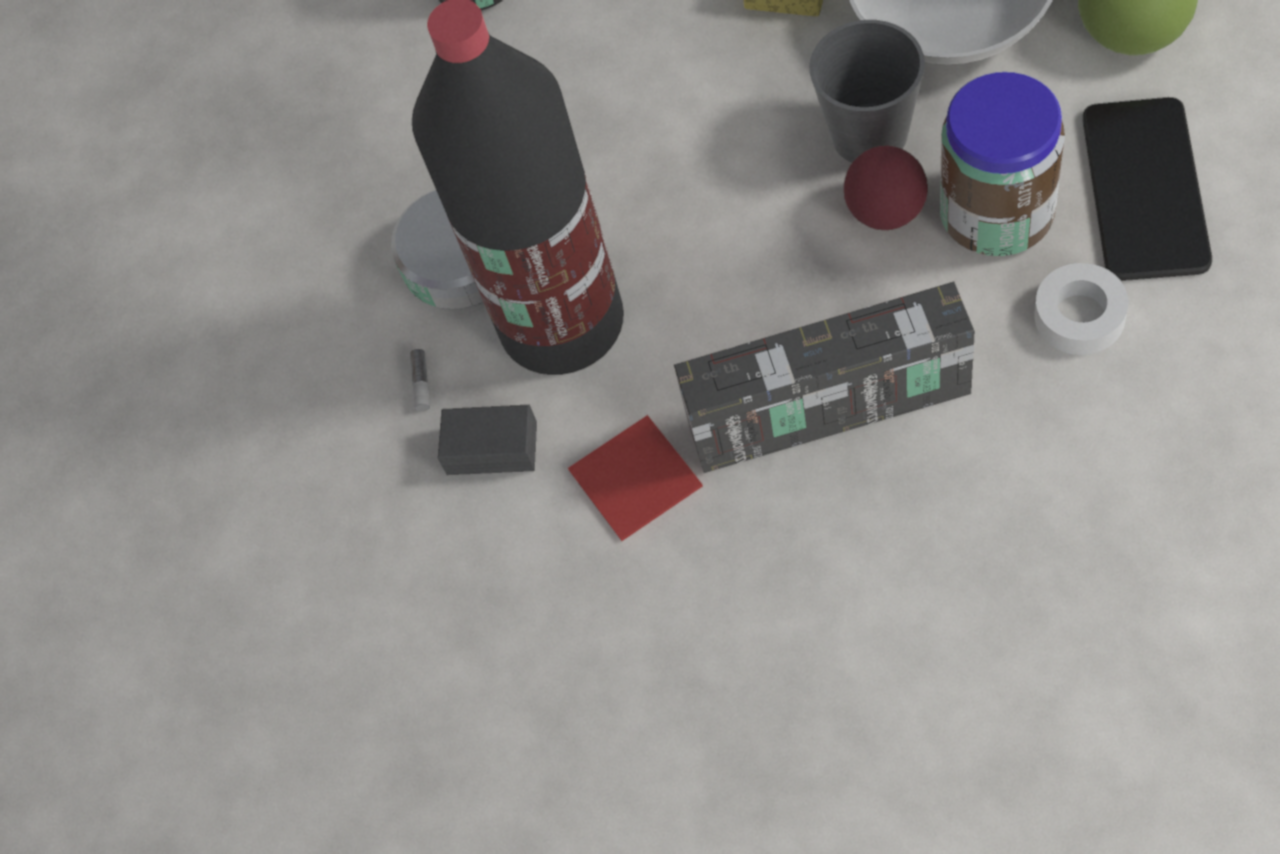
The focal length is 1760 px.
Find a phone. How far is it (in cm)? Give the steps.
Location: (1146, 189)
Opposite edges: (1094, 197), (1198, 181)
Size in pixels = √((1198 - 1094)² + (197 - 181)²) = 105 px
Actual size ≈ 7.0 cm
Distance = focal length × actual size / size in pixels = 1760 × 7.0 / 105 = 117.3 cm
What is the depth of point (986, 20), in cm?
126.2
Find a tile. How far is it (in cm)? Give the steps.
Location: (635, 477)
Opposite edges: (595, 504), (675, 450)
Size in pixels = √((675 - 595)² + (504 - 450)²) = 97 px
Actual size ≈ 6.3 cm
Distance = focal length × actual size / size in pixels = 1760 × 6.3 / 97 = 114.3 cm
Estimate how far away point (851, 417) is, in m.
1.118
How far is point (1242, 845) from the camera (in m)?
0.982
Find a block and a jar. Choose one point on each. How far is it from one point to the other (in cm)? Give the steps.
Block: at (487, 439), depth ≈ 113.6 cm
Jar: at (1001, 163), depth ≈ 108.2 cm
Gap across the image ≈ 36.4 cm
Depth gap = 113.6 - 108.2 = 5.4 cm
Total distance = √(gap across the image² + depth gap²) = √(36.4² + 5.4²) = 36.8 cm
